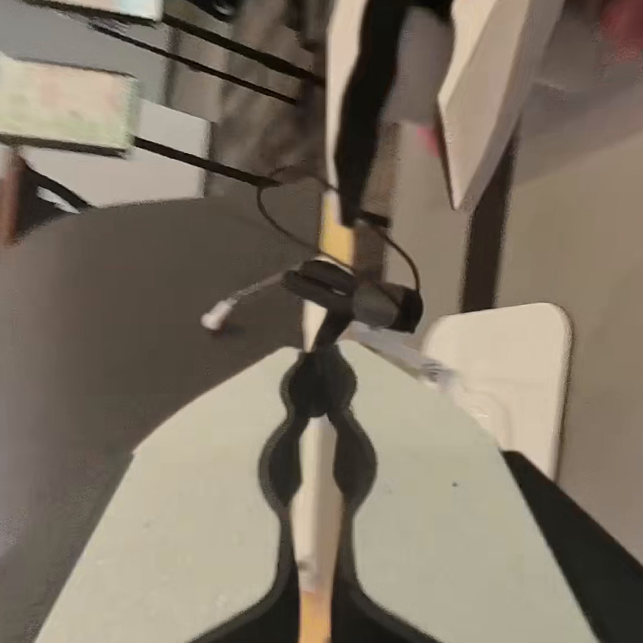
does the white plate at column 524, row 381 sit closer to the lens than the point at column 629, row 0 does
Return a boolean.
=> false
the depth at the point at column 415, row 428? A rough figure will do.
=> 10cm
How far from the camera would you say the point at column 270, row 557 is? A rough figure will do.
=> 7cm
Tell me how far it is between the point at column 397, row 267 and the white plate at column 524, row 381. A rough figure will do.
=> 24cm
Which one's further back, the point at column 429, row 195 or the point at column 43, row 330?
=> the point at column 429, row 195
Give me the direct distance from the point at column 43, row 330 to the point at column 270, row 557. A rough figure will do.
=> 49cm
